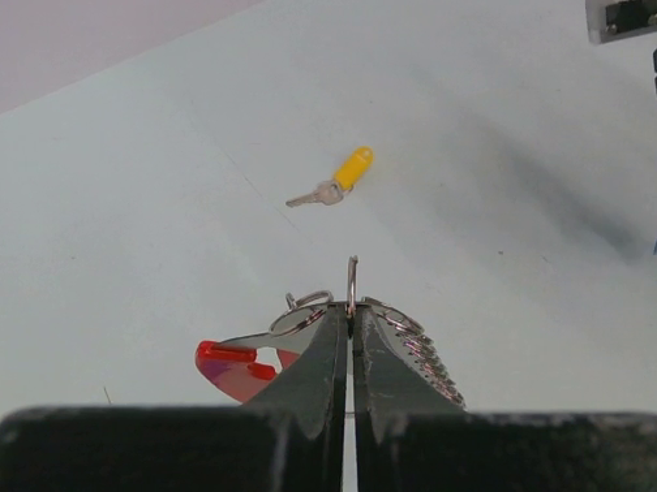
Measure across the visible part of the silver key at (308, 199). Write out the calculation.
True size ~ 5.1 cm
Edge pixels: (288, 206), (340, 189)
Apparent size = sqrt((340 - 288)**2 + (206 - 189)**2) = 55 px
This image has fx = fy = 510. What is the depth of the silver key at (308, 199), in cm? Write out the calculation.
Depth = focal length * true size / apparent size = 510 * 5.1 / 55 = 47.3 cm
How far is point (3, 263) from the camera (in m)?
0.460
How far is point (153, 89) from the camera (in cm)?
56.6
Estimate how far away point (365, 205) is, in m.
0.468
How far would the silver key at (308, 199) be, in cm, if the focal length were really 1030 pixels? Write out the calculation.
Depth = focal length * true size / apparent size = 1030 * 5.1 / 55 = 95.5 cm
